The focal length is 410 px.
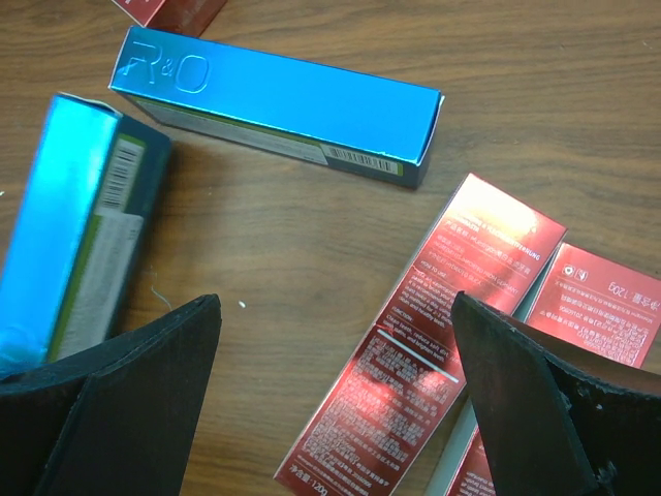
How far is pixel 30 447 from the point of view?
61 millimetres

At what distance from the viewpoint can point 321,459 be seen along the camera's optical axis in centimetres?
21.4

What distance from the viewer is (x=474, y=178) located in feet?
0.667

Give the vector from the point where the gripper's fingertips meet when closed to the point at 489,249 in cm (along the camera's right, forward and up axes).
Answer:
(7.6, 5.1, 2.0)

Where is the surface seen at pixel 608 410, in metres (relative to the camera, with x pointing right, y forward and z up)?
(0.041, 0.061, -0.024)

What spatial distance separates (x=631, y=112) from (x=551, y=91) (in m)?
0.045

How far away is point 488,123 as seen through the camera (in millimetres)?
242

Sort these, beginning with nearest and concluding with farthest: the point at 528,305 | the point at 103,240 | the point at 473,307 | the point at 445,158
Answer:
the point at 473,307 < the point at 528,305 < the point at 103,240 < the point at 445,158

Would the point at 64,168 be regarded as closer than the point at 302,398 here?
Yes

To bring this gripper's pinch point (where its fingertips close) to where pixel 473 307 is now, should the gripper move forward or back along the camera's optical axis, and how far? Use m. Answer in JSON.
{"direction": "back", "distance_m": 0.023}

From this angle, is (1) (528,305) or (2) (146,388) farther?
(1) (528,305)

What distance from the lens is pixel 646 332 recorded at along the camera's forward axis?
0.189 m

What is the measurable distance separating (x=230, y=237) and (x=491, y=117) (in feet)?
0.591

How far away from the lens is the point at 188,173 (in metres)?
0.277

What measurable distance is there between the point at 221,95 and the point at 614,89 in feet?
0.730

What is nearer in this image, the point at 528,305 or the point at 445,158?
the point at 528,305

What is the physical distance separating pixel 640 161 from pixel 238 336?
263 mm

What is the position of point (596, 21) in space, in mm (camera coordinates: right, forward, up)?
(149, 232, 135)

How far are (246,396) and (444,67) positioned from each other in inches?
9.59

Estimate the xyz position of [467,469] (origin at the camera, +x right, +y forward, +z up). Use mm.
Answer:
(64, 201, -107)

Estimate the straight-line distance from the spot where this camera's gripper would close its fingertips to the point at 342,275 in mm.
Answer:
107

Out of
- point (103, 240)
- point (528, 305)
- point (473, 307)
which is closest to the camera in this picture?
point (473, 307)

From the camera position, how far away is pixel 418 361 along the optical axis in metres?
0.205

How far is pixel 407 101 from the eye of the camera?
20.4 centimetres

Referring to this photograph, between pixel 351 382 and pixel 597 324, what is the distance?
12.3 cm

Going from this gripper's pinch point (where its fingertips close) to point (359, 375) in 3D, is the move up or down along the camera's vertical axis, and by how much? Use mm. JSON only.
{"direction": "down", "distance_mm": 45}

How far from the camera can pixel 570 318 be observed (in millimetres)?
195
